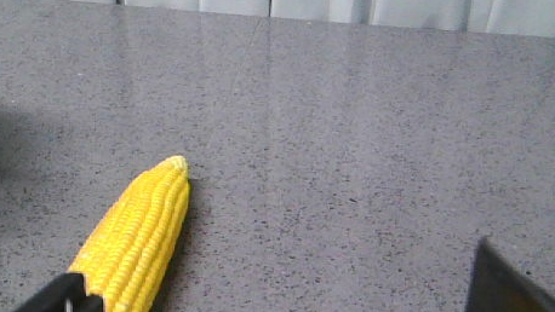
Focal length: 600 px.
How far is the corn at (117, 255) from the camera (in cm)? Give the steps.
Real size ~ 4.8 cm
Opposite edges: (86, 242), (164, 275)
Apparent size = sqrt((164 - 86)**2 + (275 - 242)**2) = 85 px
Depth = focal length * real size / apparent size = 600 * 4.8 / 85 = 33.9 cm
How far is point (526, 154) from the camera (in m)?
0.510
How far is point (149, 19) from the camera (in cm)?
73.5
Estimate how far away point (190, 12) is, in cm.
76.3
